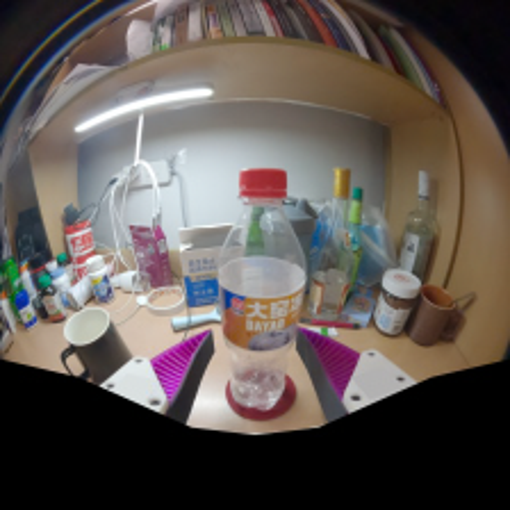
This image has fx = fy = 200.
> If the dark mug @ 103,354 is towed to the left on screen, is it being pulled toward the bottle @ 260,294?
no
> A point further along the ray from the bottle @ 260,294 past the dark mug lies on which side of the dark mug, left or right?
left
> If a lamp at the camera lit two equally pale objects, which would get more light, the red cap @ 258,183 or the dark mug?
the red cap
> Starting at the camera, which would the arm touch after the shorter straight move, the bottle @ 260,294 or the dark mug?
the bottle
